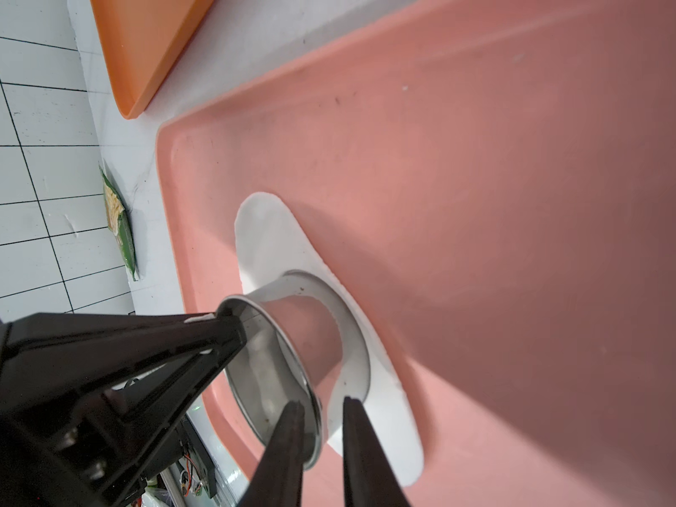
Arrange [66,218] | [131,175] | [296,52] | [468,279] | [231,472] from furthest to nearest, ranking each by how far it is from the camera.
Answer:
[66,218]
[131,175]
[231,472]
[296,52]
[468,279]

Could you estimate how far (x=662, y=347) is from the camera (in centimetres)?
6.4

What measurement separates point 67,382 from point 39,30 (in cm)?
59.6

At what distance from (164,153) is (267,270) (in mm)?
150

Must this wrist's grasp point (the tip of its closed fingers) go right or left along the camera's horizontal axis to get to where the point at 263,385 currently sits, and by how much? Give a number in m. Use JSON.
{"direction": "left", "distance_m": 0.035}

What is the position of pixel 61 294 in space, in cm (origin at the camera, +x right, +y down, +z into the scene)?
(-50.9, 7.0, 49.5)

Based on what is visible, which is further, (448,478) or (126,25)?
(126,25)

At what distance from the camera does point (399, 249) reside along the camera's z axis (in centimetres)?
10.3

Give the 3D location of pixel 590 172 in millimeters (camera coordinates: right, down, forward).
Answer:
(56, -17, 66)

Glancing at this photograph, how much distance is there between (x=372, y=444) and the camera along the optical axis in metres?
0.073

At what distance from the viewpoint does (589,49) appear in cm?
6.2

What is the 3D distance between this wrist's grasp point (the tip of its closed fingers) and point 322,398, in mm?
10

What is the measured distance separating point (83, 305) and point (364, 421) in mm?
667

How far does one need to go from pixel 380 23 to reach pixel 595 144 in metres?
0.067

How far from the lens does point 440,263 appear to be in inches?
3.69

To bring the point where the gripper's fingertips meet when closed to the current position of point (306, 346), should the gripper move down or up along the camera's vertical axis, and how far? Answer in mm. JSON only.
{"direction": "up", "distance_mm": 19}

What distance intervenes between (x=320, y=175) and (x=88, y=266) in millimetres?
615

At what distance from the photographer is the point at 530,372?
0.271 feet

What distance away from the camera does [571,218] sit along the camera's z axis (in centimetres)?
7.0

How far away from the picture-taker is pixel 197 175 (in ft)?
0.684

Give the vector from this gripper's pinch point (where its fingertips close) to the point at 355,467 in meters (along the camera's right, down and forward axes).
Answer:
(0.008, -0.004, -0.028)

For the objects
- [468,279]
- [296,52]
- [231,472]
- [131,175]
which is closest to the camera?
[468,279]

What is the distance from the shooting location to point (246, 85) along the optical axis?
0.442ft

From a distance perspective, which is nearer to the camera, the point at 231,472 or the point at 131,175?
the point at 231,472

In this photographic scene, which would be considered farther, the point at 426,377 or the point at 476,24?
the point at 426,377

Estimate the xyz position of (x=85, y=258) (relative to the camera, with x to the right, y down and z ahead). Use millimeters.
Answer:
(-476, 9, 511)

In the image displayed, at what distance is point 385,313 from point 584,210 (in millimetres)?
67
